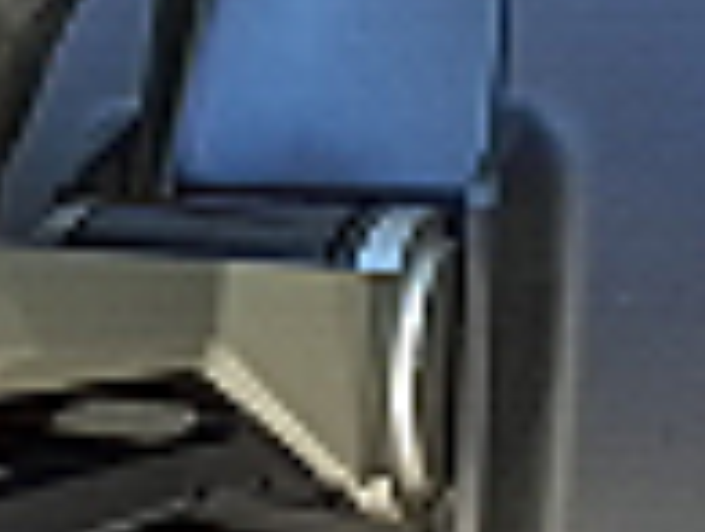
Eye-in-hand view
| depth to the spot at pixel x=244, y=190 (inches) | 20.1 |
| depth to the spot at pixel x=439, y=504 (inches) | 15.9 |
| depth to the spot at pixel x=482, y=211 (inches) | 16.5 |
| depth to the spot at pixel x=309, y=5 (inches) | 20.3 |
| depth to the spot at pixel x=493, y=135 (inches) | 16.9 |
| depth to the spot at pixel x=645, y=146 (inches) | 16.0 |
